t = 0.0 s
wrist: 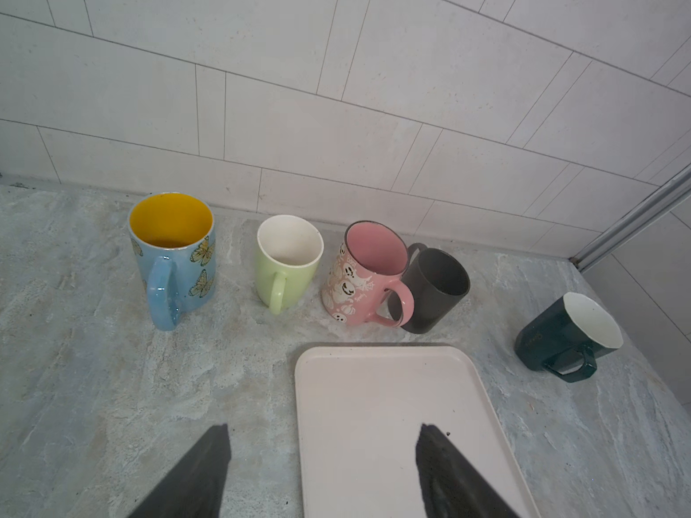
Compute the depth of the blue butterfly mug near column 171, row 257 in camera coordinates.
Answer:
About 0.30 m
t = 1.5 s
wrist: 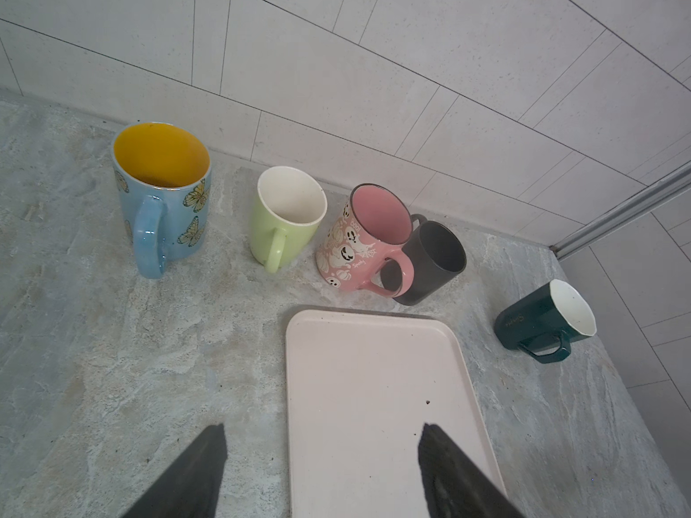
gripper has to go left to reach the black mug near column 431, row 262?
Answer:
No
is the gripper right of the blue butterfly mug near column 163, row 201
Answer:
Yes
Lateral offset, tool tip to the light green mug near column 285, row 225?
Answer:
Left: 0.04 m
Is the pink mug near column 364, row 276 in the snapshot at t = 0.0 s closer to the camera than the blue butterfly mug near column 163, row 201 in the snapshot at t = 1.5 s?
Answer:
No
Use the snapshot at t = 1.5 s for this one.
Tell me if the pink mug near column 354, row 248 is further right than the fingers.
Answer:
Yes
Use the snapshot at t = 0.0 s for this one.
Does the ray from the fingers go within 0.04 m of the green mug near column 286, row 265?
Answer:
No
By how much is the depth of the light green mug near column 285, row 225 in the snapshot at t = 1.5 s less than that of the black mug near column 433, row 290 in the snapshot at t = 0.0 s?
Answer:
0.08 m
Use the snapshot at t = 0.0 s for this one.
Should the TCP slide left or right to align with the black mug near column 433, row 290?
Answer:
Right
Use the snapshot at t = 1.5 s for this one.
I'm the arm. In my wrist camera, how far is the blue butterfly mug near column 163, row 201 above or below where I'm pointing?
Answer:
Up: 0.02 m
